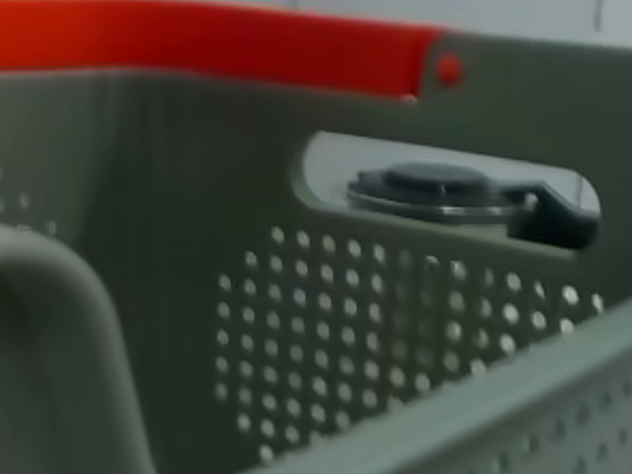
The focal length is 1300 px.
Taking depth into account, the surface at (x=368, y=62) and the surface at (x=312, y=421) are 126 mm apart.
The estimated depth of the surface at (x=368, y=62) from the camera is 429 mm.
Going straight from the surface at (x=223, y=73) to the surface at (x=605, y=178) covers 143 mm.
